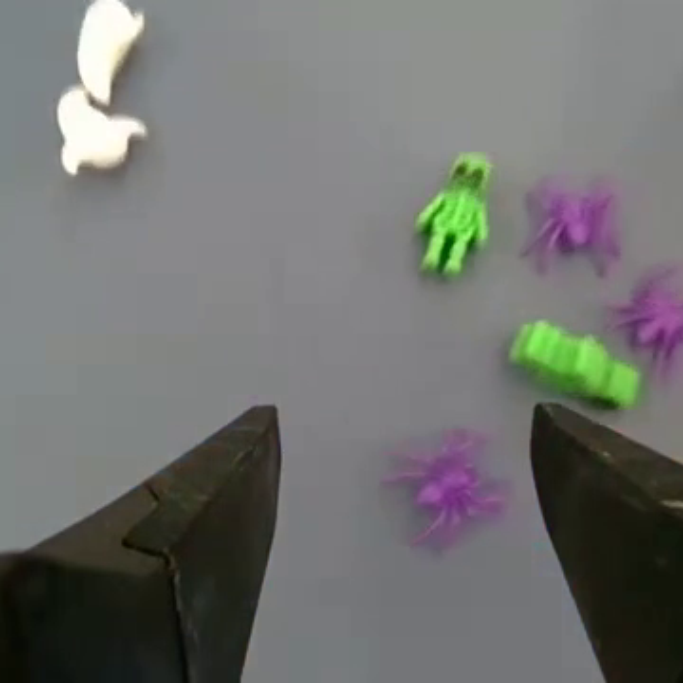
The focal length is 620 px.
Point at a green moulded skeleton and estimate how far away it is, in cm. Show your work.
Pixel: (452, 221)
Opposite edges: (451, 276), (454, 164)
Size in pixels = √((454 − 451)² + (276 − 164)²) = 112 px
Actual size ≈ 3.2 cm
Depth = focal length × actual size / size in pixels = 620 × 3.2 / 112 = 17.7 cm
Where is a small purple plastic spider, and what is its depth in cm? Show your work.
Pixel: (573, 217)
Opposite edges: (534, 225), (613, 230)
Size in pixels = √((613 − 534)² + (230 − 225)²) = 79 px
Actual size ≈ 2.3 cm
Depth = focal length × actual size / size in pixels = 620 × 2.3 / 79 = 18.1 cm
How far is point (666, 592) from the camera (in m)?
0.07
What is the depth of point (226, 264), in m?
0.18
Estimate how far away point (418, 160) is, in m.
0.18
